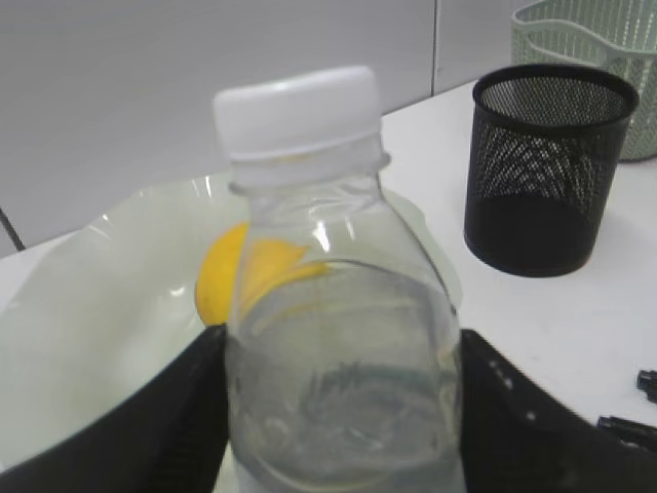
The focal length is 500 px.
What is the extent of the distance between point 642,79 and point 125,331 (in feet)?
1.187

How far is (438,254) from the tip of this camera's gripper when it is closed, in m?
0.209

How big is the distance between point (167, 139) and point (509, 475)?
36.2 centimetres

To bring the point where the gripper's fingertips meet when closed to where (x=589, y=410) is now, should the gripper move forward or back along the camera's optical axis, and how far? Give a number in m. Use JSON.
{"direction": "forward", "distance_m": 0.105}

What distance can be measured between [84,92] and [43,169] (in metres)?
0.061

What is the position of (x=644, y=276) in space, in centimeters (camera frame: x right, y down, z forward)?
(17.8, 2.7, 28.6)

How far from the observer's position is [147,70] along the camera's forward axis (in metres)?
0.360

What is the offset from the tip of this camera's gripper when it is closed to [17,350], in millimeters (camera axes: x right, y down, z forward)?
(-140, 19, 105)

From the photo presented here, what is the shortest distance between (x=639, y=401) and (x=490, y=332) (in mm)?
70

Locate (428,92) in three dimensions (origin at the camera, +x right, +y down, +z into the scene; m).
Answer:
(0.103, -0.139, 0.521)

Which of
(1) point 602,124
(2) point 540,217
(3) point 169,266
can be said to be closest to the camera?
(1) point 602,124

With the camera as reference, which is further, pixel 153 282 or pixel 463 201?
pixel 463 201

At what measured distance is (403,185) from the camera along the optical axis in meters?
0.385

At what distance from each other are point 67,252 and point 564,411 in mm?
257

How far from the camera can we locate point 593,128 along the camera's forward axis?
240 mm

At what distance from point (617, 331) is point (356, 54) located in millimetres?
307

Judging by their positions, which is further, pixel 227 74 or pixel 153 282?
pixel 227 74

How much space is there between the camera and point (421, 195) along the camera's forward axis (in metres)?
0.371

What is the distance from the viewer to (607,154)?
254 mm

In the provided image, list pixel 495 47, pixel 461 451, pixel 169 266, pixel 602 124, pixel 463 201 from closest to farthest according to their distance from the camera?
pixel 461 451 < pixel 602 124 < pixel 169 266 < pixel 463 201 < pixel 495 47

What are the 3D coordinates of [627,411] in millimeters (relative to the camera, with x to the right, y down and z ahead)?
(131, 80, 223)

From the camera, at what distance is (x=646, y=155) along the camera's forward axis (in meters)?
0.380

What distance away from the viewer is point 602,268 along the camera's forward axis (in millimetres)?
295

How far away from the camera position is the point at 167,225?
0.307m

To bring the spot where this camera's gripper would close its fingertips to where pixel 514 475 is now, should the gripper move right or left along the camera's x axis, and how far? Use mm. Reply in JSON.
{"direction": "right", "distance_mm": 26}

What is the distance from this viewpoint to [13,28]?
1.001 feet

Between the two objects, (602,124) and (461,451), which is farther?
(602,124)
